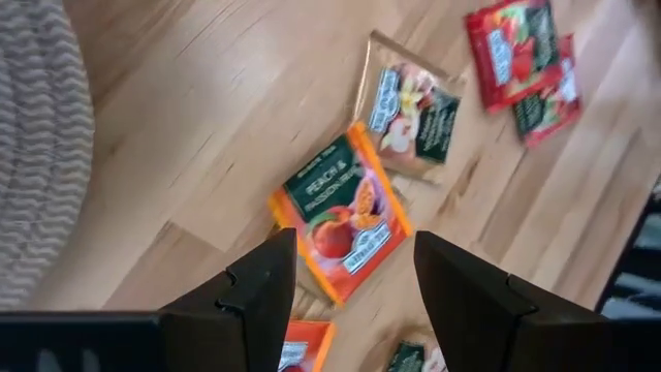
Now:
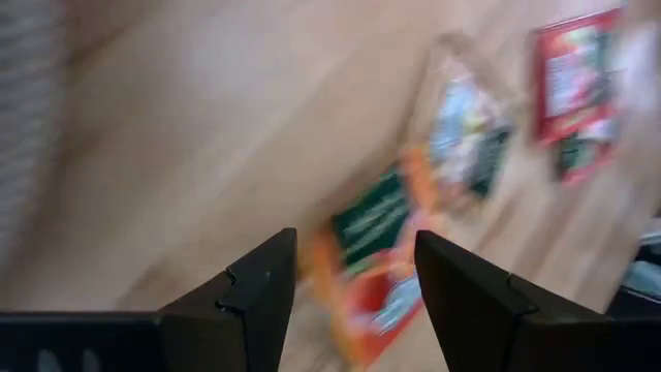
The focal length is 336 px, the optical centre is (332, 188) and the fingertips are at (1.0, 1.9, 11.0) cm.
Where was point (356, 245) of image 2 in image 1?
[314, 202]
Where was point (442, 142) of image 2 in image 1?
[386, 116]
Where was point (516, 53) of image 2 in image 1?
[457, 32]
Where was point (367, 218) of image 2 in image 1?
[320, 182]
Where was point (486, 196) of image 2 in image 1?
[441, 160]
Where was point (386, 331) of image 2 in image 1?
[356, 270]
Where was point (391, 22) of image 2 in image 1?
[327, 29]
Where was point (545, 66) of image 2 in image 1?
[484, 42]
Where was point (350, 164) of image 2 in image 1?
[307, 141]
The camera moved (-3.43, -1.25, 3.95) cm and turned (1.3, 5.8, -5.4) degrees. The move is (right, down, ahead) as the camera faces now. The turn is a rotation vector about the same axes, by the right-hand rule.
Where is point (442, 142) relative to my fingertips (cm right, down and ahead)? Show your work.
Match in image 1: (386, 116)
Lens distortion: small
With the camera's turn undone = (386, 116) rotated by (-1.3, -5.8, 5.4) degrees = (357, 128)
Parallax in x = 357 - 442 = -85 px
Pixels from centre = 357 - 332 = 25 px
Depth = (focal length * move right - pixels from centre * move ahead) / parallax = (336 * (-3.43) - 25 * 3.95) / (-85) = (-1152.48 - 98.75) / (-85) = -1251.23 / (-85) = 14.7 cm
Right of the camera = (x - centre x) * depth / focal length = (442 - 332) * 14.7 / 336 = 4.8 cm
Down from the camera = (y - centre y) * depth / focal length = (142 - 188) * 14.7 / 336 = -2.0 cm
Offset = (right, down, depth) - fingertips = (4.8, -2.0, 14.7) - (1.0, 1.9, 11.0) = (3.8, -3.9, 3.7) cm
Is that point where the fingertips would close? no
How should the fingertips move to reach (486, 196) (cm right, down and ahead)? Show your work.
Match in image 1: (441, 160)
Lens distortion: small
With the camera's turn undone = (441, 160) rotated by (-1.3, -5.8, 5.4) degrees = (406, 177)
Parallax in x = 406 - 486 = -80 px
Pixels from centre = 406 - 332 = 74 px
Depth = (focal length * move right - pixels from centre * move ahead) / parallax = (336 * (-3.43) - 74 * 3.95) / (-80) = (-1152.48 - 292.3) / (-80) = -1444.78 / (-80) = 18.1 cm
Right of the camera = (x - centre x) * depth / focal length = (486 - 332) * 18.1 / 336 = 8.3 cm
Down from the camera = (y - centre y) * depth / focal length = (196 - 188) * 18.1 / 336 = 0.4 cm
Offset = (right, down, depth) - fingertips = (8.3, 0.4, 18.1) - (1.0, 1.9, 11.0) = (7.3, -1.5, 7.1) cm
Is that point where the fingertips would close? no
